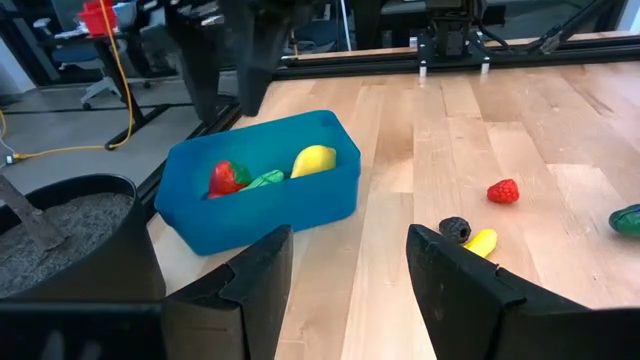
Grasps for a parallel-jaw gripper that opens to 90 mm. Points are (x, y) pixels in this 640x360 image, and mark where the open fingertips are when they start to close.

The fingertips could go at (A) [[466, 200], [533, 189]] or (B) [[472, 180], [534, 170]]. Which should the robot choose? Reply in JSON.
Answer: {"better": "A", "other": "misses"}

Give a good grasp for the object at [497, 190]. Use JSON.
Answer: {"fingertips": [[475, 200], [527, 193]]}

